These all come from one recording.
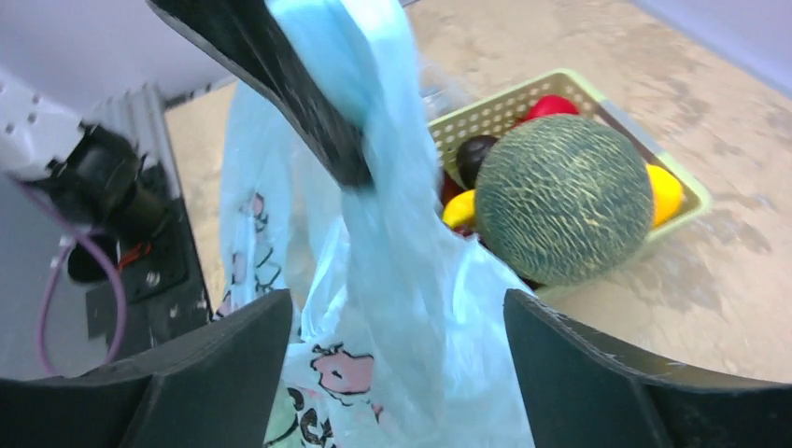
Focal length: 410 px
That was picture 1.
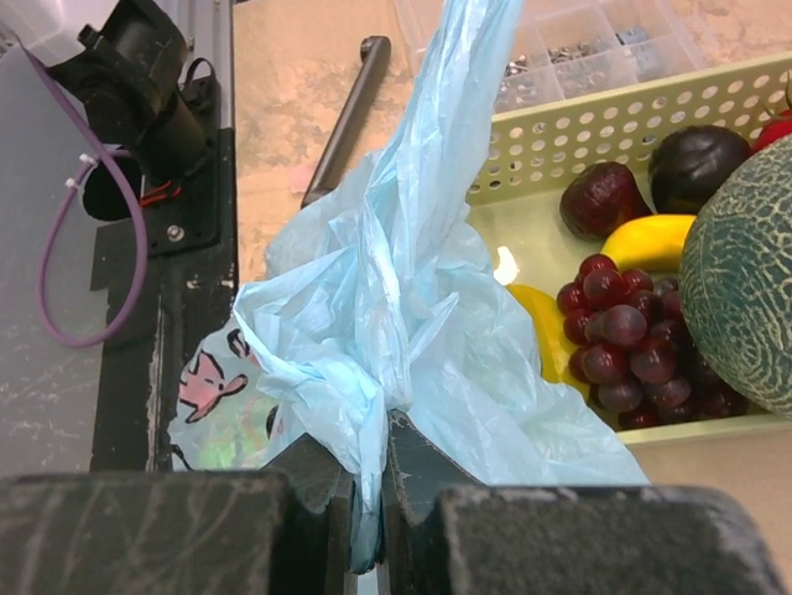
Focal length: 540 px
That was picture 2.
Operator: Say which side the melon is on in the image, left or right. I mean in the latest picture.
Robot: right
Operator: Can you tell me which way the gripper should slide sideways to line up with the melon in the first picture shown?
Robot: right
